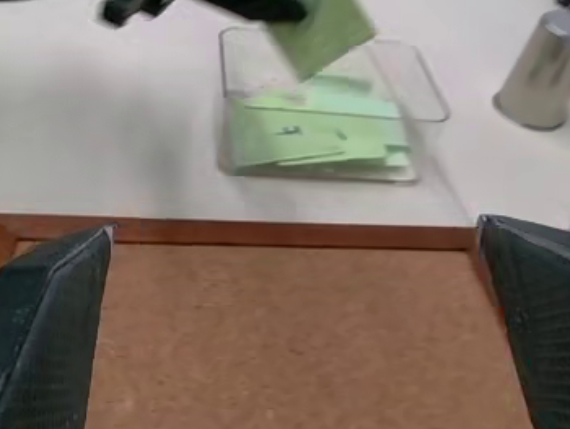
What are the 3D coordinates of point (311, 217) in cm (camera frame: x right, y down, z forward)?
(1.6, 0.2, 39.5)

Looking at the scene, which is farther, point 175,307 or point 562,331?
point 175,307

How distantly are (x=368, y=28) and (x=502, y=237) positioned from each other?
0.254 metres

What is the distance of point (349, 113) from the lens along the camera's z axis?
0.455 meters

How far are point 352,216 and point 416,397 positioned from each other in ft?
0.402

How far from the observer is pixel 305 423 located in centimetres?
29.4

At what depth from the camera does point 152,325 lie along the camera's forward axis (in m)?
0.315

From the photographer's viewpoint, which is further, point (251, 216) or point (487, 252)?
point (251, 216)

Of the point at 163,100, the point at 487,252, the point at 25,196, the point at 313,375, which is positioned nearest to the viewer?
the point at 487,252

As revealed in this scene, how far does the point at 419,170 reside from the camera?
0.445 m

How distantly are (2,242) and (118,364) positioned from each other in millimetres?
98

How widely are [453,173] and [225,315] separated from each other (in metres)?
0.204

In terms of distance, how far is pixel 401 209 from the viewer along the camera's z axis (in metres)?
0.414

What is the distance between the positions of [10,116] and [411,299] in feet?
0.921

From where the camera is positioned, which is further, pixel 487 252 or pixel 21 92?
pixel 21 92

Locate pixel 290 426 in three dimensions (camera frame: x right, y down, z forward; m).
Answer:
(0.002, 0.093, 0.292)

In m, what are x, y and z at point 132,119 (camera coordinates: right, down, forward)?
(-0.104, -0.065, 0.435)

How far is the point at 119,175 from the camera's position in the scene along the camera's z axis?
1.291ft

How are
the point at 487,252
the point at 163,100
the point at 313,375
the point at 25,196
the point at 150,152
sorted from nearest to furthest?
1. the point at 487,252
2. the point at 313,375
3. the point at 25,196
4. the point at 150,152
5. the point at 163,100

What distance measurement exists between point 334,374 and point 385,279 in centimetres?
7.0

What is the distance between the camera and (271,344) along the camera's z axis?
1.048ft

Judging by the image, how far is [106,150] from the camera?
40.7 centimetres

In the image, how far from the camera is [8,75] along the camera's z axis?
44.8cm
